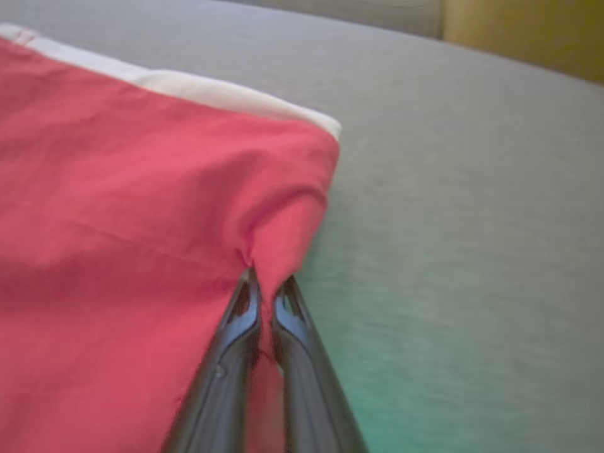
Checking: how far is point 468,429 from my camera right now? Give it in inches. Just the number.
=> 4.7
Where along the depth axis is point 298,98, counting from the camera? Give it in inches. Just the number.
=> 8.5
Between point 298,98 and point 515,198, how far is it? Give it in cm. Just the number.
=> 14.5
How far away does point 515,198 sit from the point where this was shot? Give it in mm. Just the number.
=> 194
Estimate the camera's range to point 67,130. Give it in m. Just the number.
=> 0.164
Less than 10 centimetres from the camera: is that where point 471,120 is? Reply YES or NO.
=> NO
